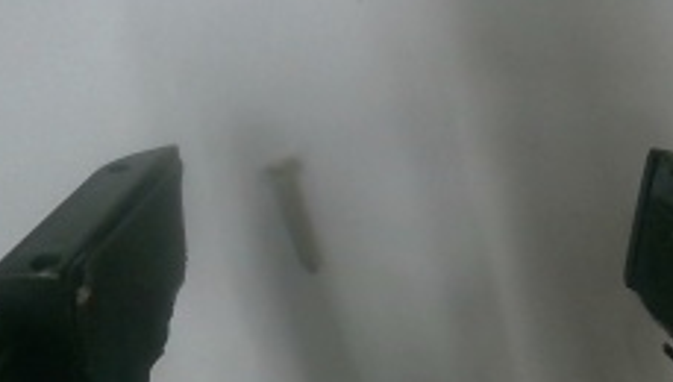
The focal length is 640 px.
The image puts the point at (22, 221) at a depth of thirteen centimetres.
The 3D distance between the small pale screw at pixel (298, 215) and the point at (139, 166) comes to five centimetres.
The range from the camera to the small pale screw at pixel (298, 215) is thirteen centimetres.
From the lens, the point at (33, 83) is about thirteen centimetres away.
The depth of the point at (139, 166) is nine centimetres.
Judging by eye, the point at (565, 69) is fourteen centimetres from the camera.
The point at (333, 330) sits fourteen centimetres from the camera.
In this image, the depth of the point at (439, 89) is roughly fourteen centimetres.
